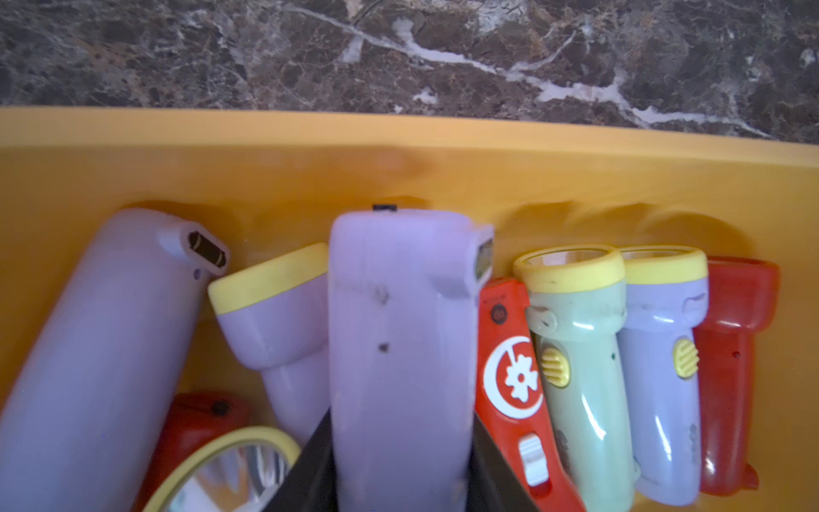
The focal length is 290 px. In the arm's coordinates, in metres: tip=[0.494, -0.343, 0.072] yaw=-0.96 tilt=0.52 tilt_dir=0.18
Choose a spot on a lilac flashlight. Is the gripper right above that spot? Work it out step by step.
Lilac flashlight: at (398, 311)
Spot straight below the gripper: (402, 416)
Error right in the picture ~ -0.008 m
Error up in the picture ~ 0.039 m
Picture right, in the arm's axes = (cos(yaw), sin(yaw)) = (cos(-0.96), sin(-0.96)) = (0.574, -0.819)
Picture up, in the arm's axes = (-sin(yaw), cos(yaw)) = (0.819, 0.574)
Move = error right * picture right + error up * picture up = -0.008 * (0.574, -0.819) + 0.039 * (0.819, 0.574) = (0.027, 0.029) m
New position = tip + move = (0.494, -0.343) + (0.027, 0.029) = (0.521, -0.314) m
Length of the move = sqrt(0.027**2 + 0.029**2) = 0.040 m
Lined up (within 0.02 m)? 0.040 >= 0.02, so no
